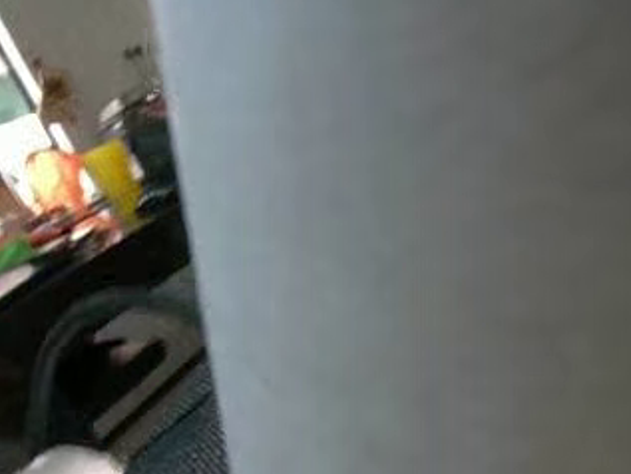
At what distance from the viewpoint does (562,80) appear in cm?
4.1

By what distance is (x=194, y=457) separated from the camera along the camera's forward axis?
77mm

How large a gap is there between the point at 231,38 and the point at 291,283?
1.6 cm

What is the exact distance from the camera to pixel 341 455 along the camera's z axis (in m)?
0.057

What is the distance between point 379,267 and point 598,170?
0.014 meters

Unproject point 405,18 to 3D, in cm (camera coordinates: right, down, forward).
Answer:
(0.5, -1.2, 4.3)

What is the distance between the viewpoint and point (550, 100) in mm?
42

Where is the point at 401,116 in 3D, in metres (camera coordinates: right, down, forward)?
(0.005, -0.007, 0.045)

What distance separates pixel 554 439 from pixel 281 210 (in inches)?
0.89

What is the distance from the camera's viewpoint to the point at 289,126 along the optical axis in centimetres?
4.9

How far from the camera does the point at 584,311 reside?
0.046m

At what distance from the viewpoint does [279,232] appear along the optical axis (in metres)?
0.052

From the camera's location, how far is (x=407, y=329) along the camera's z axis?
0.165ft

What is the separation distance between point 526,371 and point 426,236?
0.035 ft

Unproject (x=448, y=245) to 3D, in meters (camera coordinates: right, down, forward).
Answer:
(0.008, 0.001, 0.047)

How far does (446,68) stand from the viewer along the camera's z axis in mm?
43
